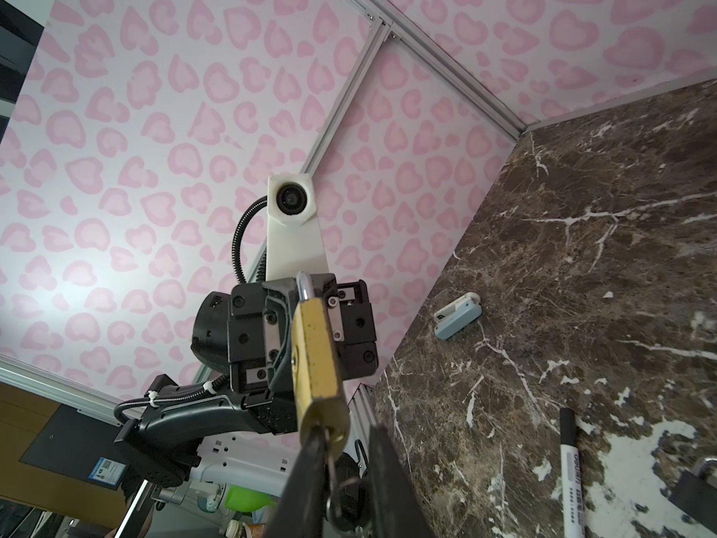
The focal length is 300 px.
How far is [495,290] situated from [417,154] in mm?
368

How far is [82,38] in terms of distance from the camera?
1.862 ft

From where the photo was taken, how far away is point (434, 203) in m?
0.780

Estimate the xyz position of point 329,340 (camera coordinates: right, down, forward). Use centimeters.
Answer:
(-1.0, 2.3, 10.4)

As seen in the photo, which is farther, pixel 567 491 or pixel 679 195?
pixel 679 195

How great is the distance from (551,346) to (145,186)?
804 mm

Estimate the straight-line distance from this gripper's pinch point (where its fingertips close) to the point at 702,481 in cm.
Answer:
33.5

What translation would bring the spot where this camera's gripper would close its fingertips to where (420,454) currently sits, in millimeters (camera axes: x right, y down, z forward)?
(112, 255, 441)

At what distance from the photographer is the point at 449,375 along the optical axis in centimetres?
56.0

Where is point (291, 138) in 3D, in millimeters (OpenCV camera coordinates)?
(-154, -277, 680)

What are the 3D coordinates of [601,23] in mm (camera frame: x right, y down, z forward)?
(353, -334, 455)

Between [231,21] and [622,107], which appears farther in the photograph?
[231,21]

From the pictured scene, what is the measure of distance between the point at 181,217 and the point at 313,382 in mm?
706

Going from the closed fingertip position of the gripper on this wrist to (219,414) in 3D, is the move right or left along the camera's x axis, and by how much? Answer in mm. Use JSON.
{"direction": "left", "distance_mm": 153}

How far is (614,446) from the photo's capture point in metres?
0.315

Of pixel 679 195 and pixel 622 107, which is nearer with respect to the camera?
pixel 679 195

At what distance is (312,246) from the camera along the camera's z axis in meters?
0.228

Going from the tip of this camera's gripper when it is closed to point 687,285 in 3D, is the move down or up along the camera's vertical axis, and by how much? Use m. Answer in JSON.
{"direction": "up", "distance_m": 0.035}

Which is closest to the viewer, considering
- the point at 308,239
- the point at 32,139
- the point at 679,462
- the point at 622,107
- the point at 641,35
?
the point at 308,239

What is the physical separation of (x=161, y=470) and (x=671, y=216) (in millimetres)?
697

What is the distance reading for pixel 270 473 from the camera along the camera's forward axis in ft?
1.451

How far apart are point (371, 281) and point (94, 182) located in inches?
25.66

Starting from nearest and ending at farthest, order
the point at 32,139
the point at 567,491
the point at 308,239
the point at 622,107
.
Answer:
the point at 308,239 → the point at 567,491 → the point at 622,107 → the point at 32,139

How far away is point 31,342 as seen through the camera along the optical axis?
2.119 feet

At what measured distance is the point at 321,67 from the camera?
0.664 m

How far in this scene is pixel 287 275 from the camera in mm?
226

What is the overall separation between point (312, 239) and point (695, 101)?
1.750 ft
